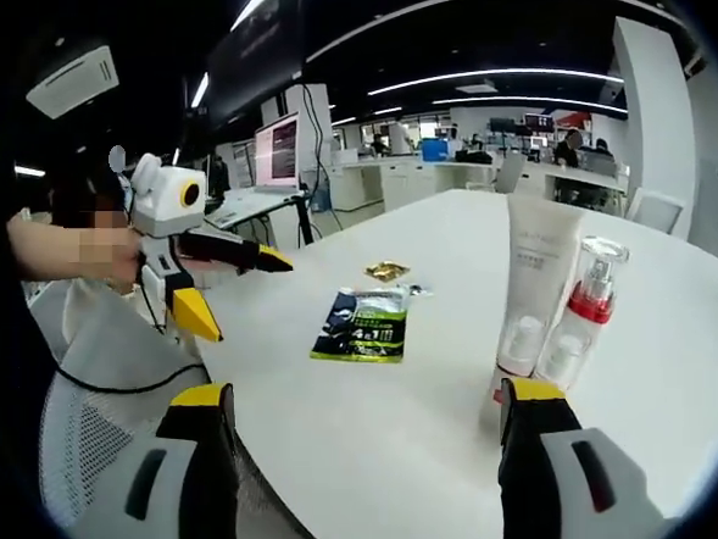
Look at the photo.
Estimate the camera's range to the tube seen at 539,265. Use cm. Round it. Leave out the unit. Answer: 16
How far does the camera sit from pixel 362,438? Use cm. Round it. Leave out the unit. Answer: 20
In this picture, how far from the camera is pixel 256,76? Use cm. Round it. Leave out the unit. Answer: 54
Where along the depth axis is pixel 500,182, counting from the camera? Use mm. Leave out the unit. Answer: 1859
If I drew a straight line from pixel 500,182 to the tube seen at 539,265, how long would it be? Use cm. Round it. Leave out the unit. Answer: 213
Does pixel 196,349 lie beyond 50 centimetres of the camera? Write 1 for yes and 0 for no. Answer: 0
